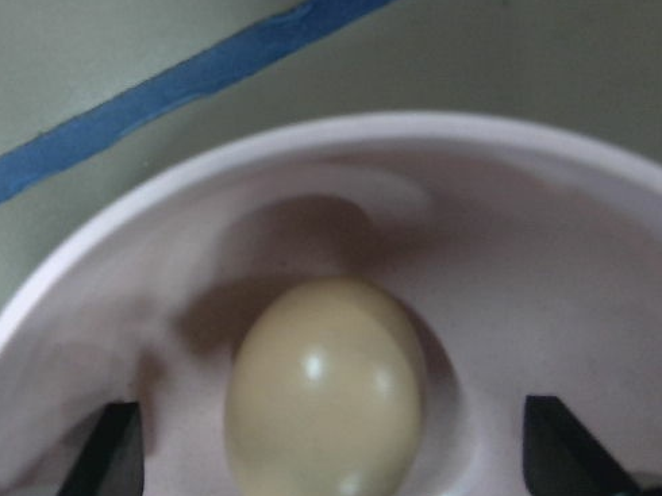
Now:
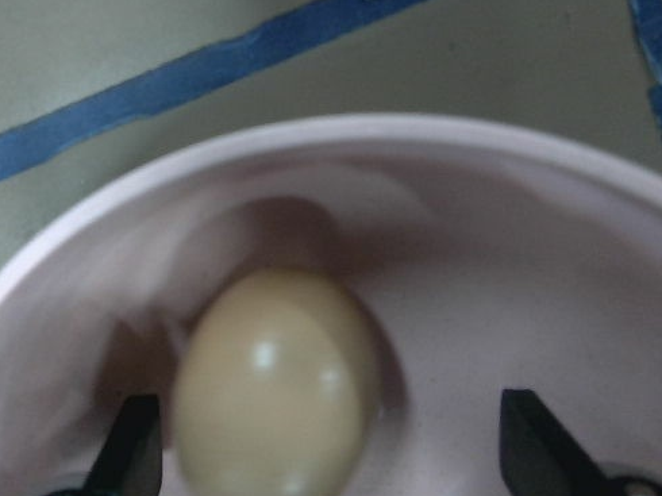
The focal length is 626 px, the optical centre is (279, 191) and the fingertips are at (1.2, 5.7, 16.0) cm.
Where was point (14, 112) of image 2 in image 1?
[75, 101]
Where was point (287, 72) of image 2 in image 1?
[339, 41]
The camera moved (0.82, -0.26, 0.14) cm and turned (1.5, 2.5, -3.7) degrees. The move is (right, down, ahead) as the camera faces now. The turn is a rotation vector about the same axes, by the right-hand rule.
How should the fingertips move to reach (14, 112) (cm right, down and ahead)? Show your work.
Same point in image 1: (75, 101)
Lens distortion: small
Without the rotation = (75, 101) rotated by (-1.5, -2.5, 3.7) degrees = (51, 102)
Disparity in x = 51 - 14 = 37 px
Pixels from centre = 51 - 279 = -228 px
Depth = (focal length · move right - pixels from centre · move ahead) / disparity = (626 · 0.82 - (-228) · 0.14) / 37 = (513.32 - (-31.92)) / 37 = 545.24 / 37 = 14.7 cm
Right of the camera = (x - centre x) · depth / focal length = (14 - 279) · 14.7 / 626 = -6.2 cm
Down from the camera = (y - centre y) · depth / focal length = (112 - 191) · 14.7 / 626 = -1.9 cm
Offset = (right, down, depth) - fingertips = (-6.2, -1.9, 14.7) - (1.2, 5.7, 16.0) = (-7.4, -7.6, -1.3) cm
Would the fingertips close on that exact spot? no
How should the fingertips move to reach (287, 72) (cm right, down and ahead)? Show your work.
Same point in image 1: (339, 41)
Lens distortion: small
Without the rotation = (339, 41) rotated by (-1.5, -2.5, 3.7) degrees = (320, 62)
Disparity in x = 320 - 287 = 33 px
Pixels from centre = 320 - 279 = 41 px
Depth = (focal length · move right - pixels from centre · move ahead) / disparity = (626 · 0.82 - 41 · 0.14) / 33 = (513.32 - 5.74) / 33 = 507.58 / 33 = 15.4 cm
Right of the camera = (x - centre x) · depth / focal length = (287 - 279) · 15.4 / 626 = 0.2 cm
Down from the camera = (y - centre y) · depth / focal length = (72 - 191) · 15.4 / 626 = -2.9 cm
Offset = (right, down, depth) - fingertips = (0.2, -2.9, 15.4) - (1.2, 5.7, 16.0) = (-1.0, -8.6, -0.6) cm
Would the fingertips close on that exact spot? no
